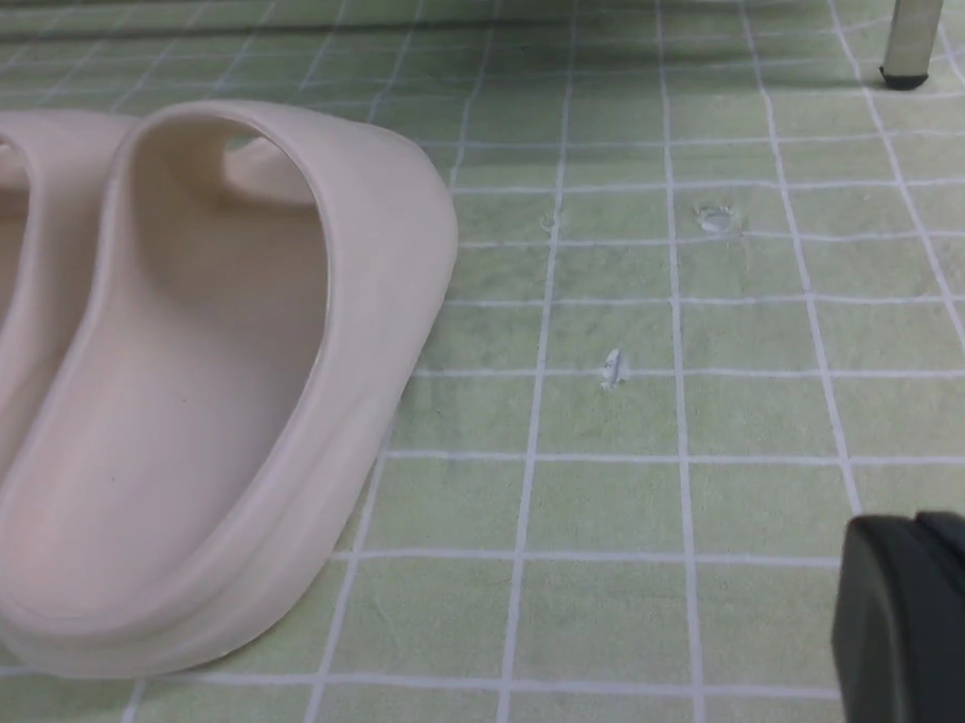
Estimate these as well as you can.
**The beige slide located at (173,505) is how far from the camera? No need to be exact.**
Roughly 0.29 meters.

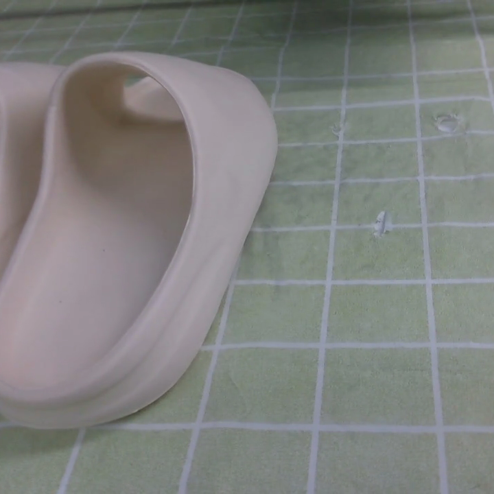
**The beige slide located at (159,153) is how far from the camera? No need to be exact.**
Roughly 0.37 meters.

